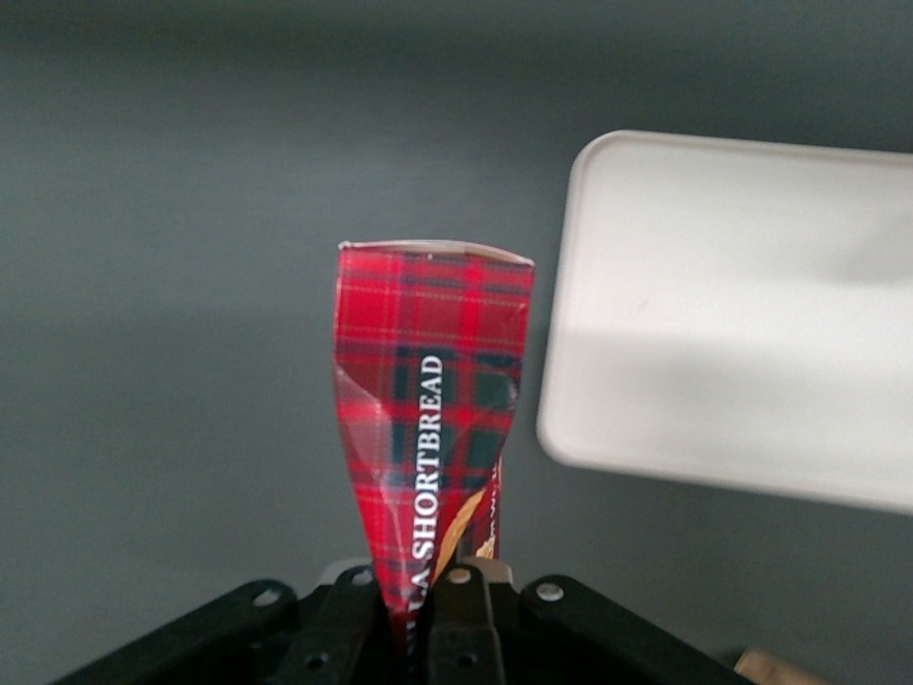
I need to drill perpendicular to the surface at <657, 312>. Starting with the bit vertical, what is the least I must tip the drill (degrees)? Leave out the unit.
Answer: 1
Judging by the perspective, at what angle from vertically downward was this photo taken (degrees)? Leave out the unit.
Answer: 11
